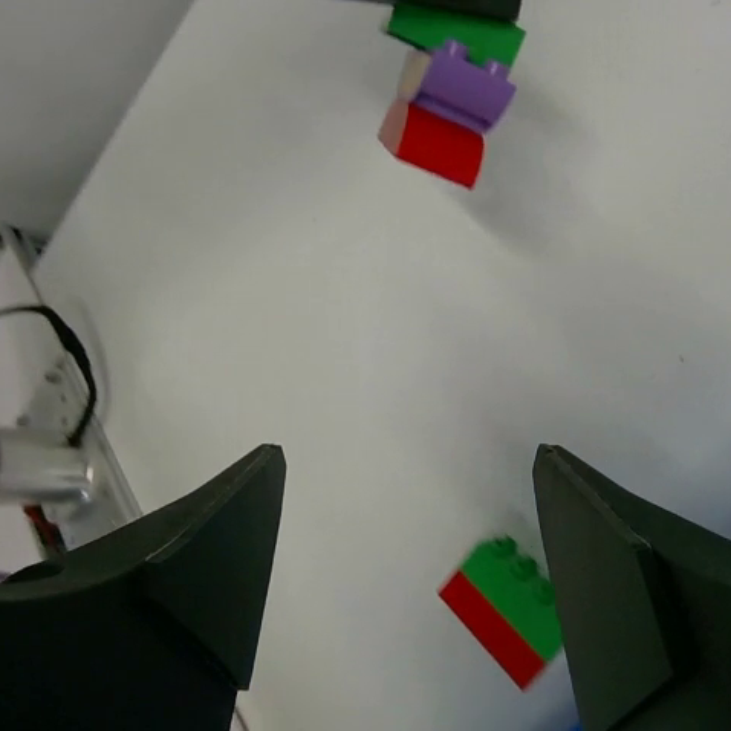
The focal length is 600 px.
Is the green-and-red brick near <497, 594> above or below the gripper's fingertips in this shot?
Below.
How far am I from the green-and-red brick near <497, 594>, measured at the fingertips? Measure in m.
0.184 metres.
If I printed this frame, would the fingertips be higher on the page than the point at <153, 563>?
Yes.
